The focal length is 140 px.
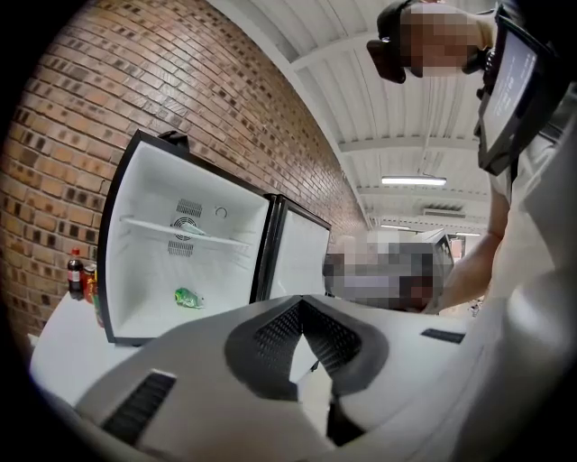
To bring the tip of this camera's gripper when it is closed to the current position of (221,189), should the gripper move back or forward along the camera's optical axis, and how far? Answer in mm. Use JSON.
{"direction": "forward", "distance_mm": 245}

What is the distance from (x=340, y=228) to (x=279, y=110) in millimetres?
1873

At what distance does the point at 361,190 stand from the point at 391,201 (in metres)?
0.942

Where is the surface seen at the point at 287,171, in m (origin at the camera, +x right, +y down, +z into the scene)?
(-0.071, -0.432, 1.013)

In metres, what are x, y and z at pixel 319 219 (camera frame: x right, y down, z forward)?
(0.107, -0.034, 0.612)

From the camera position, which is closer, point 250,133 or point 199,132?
point 199,132

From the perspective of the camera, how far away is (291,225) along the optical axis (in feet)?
1.503

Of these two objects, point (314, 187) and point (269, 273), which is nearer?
point (269, 273)

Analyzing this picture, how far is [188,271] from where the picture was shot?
0.403 m

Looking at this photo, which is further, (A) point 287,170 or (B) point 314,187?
(B) point 314,187

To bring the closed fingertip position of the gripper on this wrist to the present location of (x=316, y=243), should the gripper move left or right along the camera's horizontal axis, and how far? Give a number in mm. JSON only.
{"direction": "right", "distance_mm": 87}

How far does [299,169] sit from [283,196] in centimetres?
83.8

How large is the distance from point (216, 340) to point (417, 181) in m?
2.966

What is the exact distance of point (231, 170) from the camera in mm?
652

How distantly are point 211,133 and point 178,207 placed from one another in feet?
1.383

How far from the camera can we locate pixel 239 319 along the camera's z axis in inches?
2.42

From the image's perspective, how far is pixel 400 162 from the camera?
2021mm

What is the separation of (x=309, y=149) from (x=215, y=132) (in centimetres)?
93.9

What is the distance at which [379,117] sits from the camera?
135.9cm

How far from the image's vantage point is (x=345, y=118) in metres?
1.550

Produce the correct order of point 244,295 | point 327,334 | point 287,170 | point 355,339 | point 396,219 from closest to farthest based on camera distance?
point 355,339
point 327,334
point 244,295
point 287,170
point 396,219

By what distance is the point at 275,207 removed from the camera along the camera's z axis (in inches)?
16.45

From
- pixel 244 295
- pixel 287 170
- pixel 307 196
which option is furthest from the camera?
pixel 307 196

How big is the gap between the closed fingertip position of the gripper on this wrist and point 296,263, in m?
0.398

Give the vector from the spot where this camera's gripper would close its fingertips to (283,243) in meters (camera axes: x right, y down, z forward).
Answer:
(-0.048, -0.003, 0.318)

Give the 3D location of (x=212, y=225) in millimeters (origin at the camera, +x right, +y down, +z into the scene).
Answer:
(-321, -8, 471)

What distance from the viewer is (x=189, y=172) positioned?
0.883 feet
